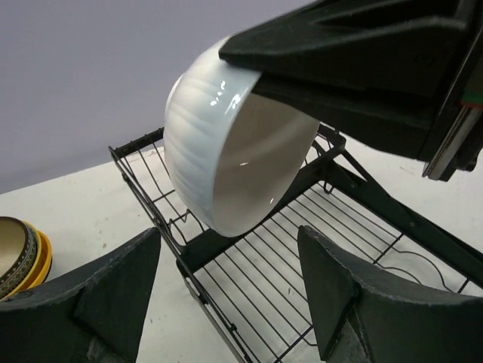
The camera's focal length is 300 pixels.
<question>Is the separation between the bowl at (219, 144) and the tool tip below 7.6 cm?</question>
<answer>Yes.</answer>
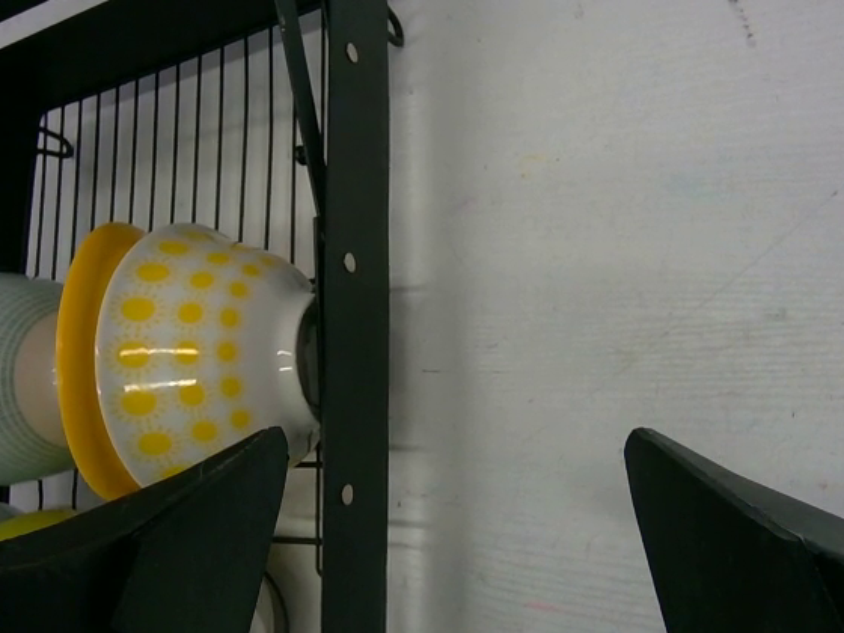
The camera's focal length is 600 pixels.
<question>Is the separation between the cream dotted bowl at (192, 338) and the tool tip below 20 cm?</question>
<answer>Yes.</answer>
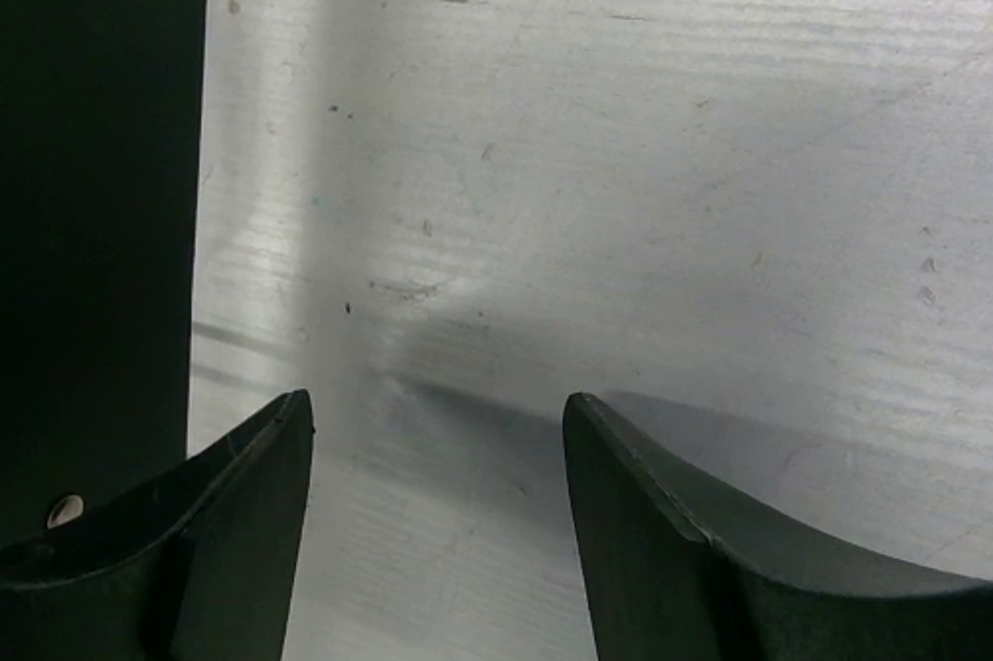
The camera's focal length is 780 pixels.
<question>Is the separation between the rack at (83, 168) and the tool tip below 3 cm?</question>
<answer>No.</answer>
